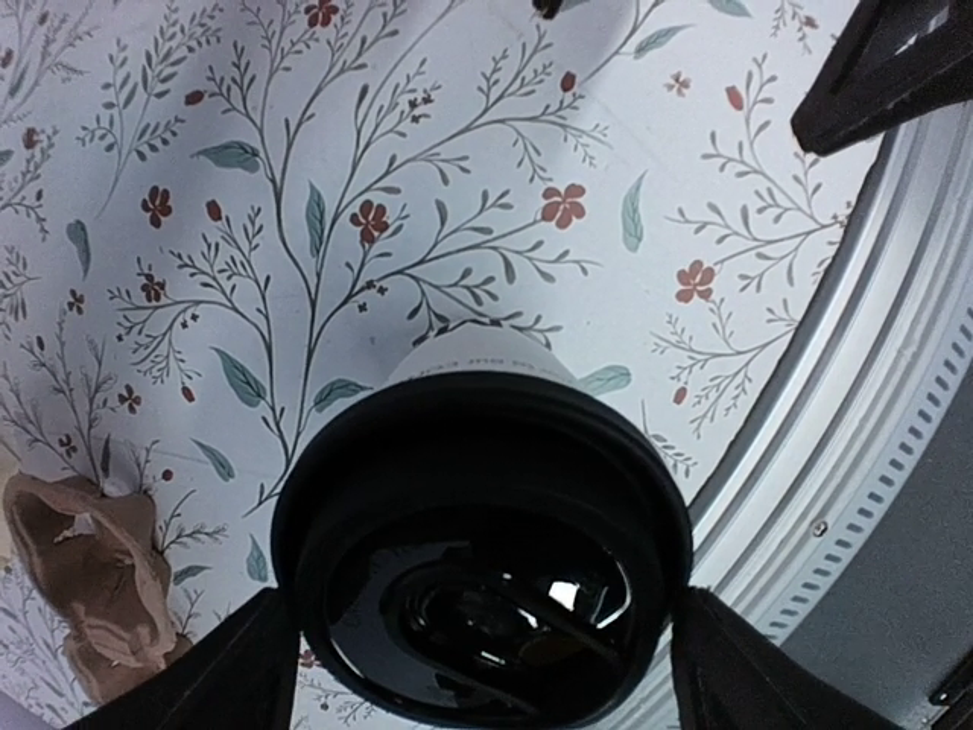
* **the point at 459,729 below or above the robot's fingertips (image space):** below
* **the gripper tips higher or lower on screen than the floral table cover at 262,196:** lower
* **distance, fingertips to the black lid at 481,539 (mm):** 26
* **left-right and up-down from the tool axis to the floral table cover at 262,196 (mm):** left 88, up 64
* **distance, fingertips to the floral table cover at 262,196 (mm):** 171
